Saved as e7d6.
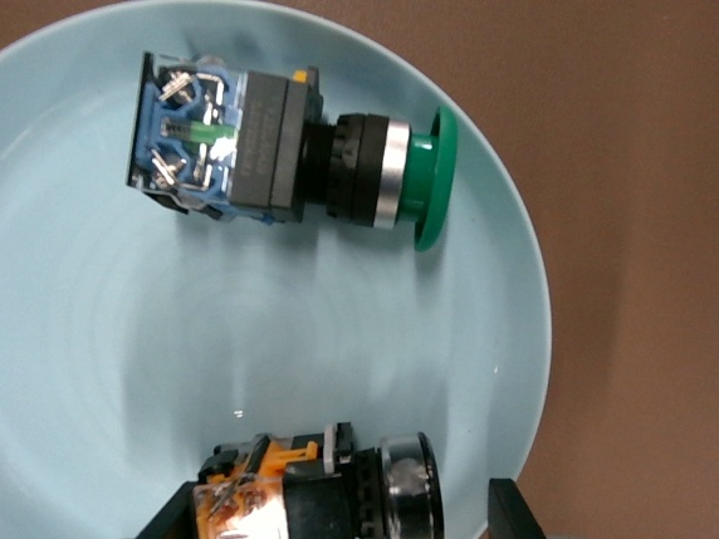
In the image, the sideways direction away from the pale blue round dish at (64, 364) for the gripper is right.
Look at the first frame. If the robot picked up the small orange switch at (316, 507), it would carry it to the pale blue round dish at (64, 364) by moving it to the left in the frame.
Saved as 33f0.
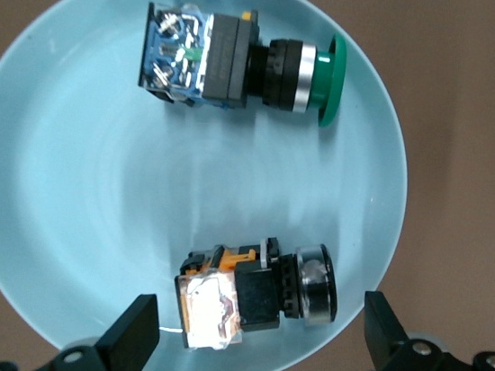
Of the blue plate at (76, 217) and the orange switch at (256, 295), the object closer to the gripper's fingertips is the orange switch.
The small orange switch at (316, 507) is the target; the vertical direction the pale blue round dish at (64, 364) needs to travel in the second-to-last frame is down.
